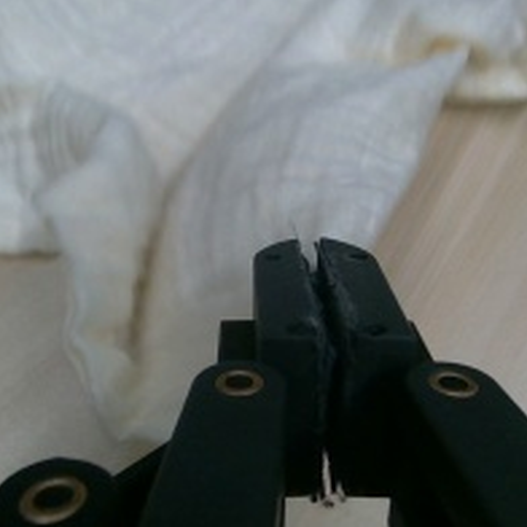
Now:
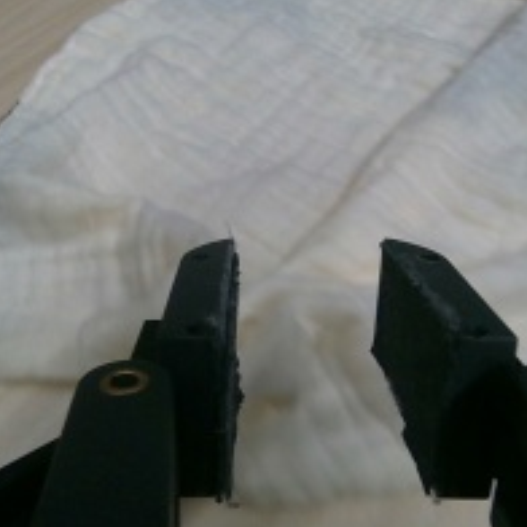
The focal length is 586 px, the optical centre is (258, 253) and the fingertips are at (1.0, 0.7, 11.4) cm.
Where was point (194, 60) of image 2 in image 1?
out of view
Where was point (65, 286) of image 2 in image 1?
out of view
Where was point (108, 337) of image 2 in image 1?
[28, 212]
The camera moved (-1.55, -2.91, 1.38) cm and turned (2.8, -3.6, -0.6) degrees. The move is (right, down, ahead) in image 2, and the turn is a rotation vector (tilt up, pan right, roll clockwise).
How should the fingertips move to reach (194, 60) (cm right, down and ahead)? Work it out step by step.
In image 1: out of view, so can't triangulate
Depth ≈ 23.3 cm
Right of the camera = (x − centre x) × depth ÷ focal length = (194 − 258) × 23.3 ÷ 586 = -2.5 cm
Down from the camera = (y − centre y) × depth ÷ focal length = (60 − 253) × 23.3 ÷ 586 = -7.7 cm
From the fingertips = (right, down, depth) − fingertips = (-2.5, -7.7, 23.3) − (1.0, 0.7, 11.4) = (-3.5, -8.4, 11.9) cm
Is that point where the fingertips would close? no
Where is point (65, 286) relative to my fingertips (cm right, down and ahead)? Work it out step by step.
In image 1: out of view, so can't triangulate
Depth ≈ 17.9 cm
Right of the camera = (x − centre x) × depth ÷ focal length = (65 − 258) × 17.9 ÷ 586 = -5.9 cm
Down from the camera = (y − centre y) × depth ÷ focal length = (286 − 253) × 17.9 ÷ 586 = 1.0 cm
From the fingertips = (right, down, depth) − fingertips = (-5.9, 1.0, 17.9) − (1.0, 0.7, 11.4) = (-6.9, 0.3, 6.5) cm
Is that point where the fingertips would close? no
